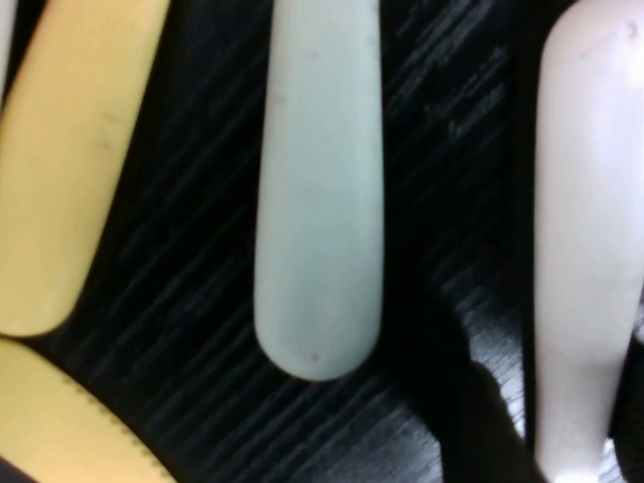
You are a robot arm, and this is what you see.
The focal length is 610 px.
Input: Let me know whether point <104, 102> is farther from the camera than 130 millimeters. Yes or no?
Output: no
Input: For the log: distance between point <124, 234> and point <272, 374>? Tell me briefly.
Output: Roughly 38 millimeters in a straight line.
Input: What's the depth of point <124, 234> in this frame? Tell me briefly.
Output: Maybe 109 millimeters.
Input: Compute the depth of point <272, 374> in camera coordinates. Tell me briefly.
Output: Depth: 118 millimeters.
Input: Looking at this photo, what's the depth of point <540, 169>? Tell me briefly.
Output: About 103 millimeters from the camera.
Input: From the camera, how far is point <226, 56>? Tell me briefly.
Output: About 102 millimeters.
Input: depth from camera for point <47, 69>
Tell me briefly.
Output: 96 millimeters.
